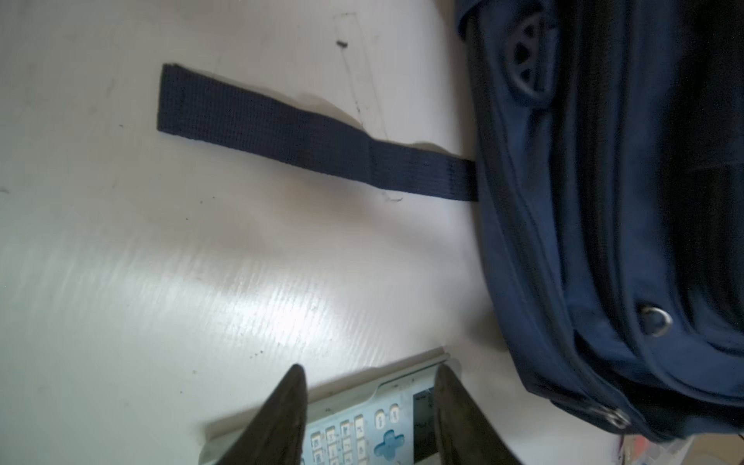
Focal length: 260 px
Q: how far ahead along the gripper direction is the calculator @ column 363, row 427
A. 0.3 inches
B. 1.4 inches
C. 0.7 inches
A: B. 1.4 inches
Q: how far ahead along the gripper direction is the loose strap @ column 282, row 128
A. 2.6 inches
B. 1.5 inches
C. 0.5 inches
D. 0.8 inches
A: A. 2.6 inches
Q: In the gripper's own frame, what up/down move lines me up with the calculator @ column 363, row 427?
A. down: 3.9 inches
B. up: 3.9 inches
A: A. down: 3.9 inches
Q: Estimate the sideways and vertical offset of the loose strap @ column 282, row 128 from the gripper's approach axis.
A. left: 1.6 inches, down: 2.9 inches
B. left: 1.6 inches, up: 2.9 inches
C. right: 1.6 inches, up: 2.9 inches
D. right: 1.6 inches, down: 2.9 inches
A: B. left: 1.6 inches, up: 2.9 inches
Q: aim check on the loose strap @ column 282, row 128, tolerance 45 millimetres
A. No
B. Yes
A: A. No
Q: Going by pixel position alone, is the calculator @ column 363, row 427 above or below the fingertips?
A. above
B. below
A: B. below
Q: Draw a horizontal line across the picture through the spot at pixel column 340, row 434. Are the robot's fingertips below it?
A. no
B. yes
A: A. no
